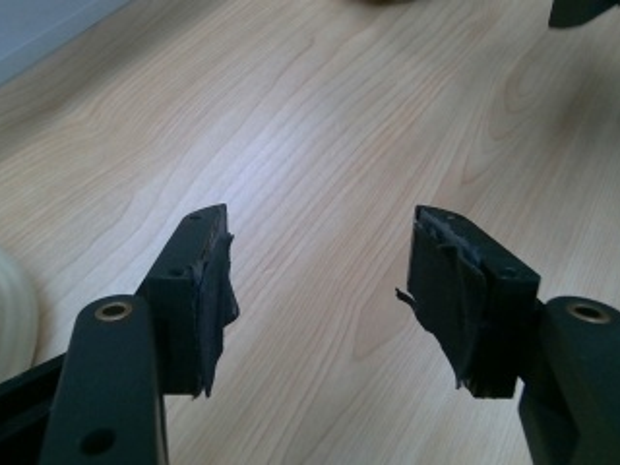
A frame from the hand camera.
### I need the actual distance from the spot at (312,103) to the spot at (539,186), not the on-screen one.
0.152 meters

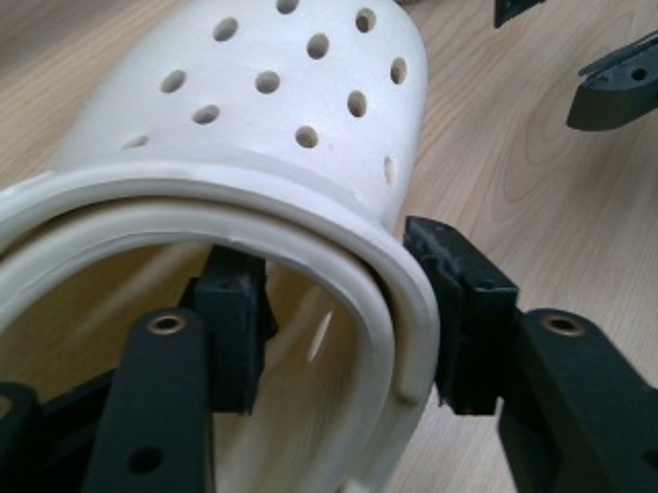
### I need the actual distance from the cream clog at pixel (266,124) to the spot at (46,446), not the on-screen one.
0.069 meters

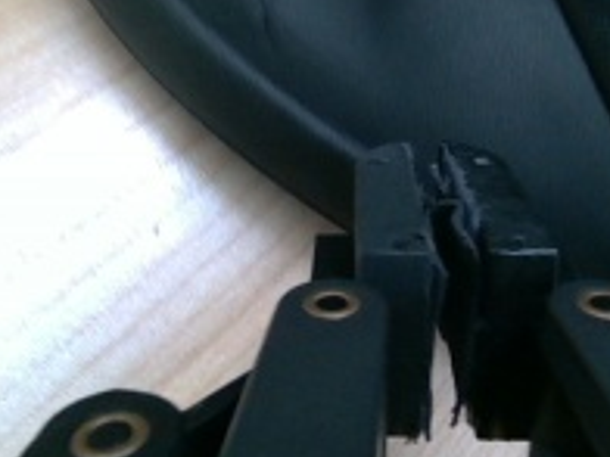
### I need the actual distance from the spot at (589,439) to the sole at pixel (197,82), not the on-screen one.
0.090 meters

